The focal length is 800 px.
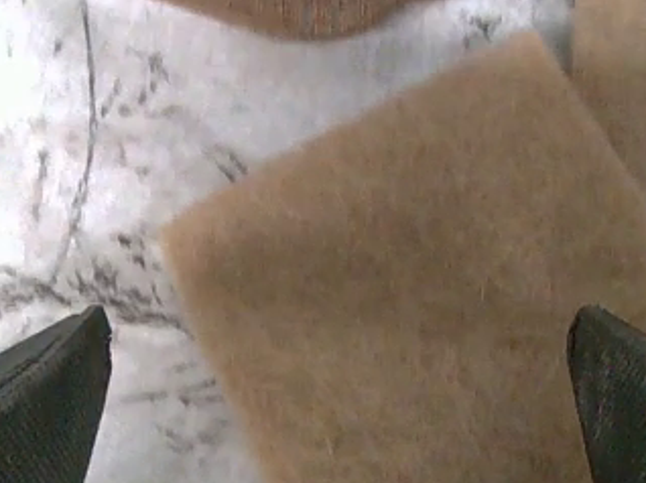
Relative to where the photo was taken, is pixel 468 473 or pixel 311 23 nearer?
pixel 468 473

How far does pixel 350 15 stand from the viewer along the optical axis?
184mm

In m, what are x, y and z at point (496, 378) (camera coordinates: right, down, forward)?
(0.036, 0.028, 0.163)

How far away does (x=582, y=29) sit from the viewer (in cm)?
19.2

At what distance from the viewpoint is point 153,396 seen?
17.7 cm

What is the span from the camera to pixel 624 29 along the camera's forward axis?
19.1 centimetres

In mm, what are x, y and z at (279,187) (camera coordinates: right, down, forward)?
(-10, -12, 179)

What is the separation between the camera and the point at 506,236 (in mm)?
170

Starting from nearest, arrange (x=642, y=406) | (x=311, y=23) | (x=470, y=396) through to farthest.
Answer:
(x=642, y=406)
(x=470, y=396)
(x=311, y=23)

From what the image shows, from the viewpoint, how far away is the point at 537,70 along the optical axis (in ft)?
0.591

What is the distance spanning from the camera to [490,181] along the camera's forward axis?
0.174m

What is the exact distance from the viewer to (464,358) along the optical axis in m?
0.165

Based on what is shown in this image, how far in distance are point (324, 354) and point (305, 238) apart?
2.5 cm

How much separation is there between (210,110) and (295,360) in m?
0.066

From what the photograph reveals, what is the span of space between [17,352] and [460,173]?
98 mm

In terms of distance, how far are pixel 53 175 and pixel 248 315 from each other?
0.201 ft

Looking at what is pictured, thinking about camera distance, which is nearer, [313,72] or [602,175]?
[602,175]

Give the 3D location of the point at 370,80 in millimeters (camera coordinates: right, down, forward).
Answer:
(12, -39, 195)

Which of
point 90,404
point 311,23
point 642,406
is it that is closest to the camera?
point 642,406

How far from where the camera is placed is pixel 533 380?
163 millimetres

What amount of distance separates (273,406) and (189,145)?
67 mm

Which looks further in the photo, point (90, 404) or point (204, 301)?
point (204, 301)

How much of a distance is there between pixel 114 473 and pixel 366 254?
0.072 m
